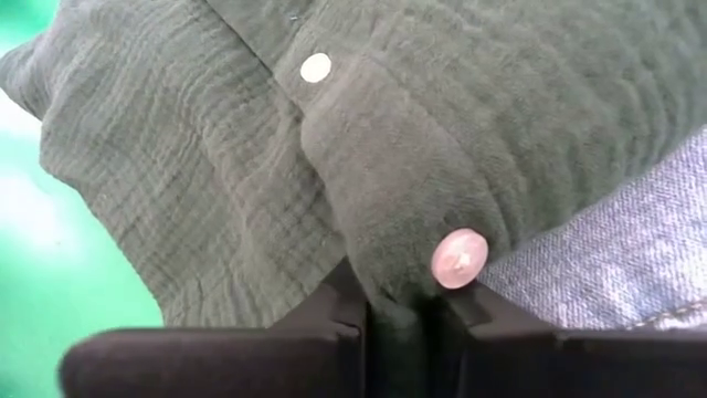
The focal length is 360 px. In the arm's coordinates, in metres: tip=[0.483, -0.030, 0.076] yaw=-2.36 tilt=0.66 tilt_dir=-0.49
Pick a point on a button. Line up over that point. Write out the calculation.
Button: pixel (461, 254)
Spot straight below the gripper: (387, 260)
Error right in the picture ~ 0.020 m
Error up in the picture ~ -0.003 m
Picture right, in the arm's axes = (cos(yaw), sin(yaw)) = (cos(-2.36), sin(-2.36)) = (-0.710, -0.704)
Picture up, in the arm's axes = (-sin(yaw), cos(yaw)) = (0.704, -0.710)
Move = error right * picture right + error up * picture up = 0.020 * (-0.710, -0.704) + (-0.003) * (0.704, -0.710) = (-0.016, -0.012) m
Target = tip + move = (0.483, -0.030) + (-0.016, -0.012) = (0.467, -0.042) m
Length of the move = sqrt((-0.016)**2 + (-0.012)**2) = 0.02000 m
Lined up already (within 0.02 m)? 0.02000 >= 0.02, so no
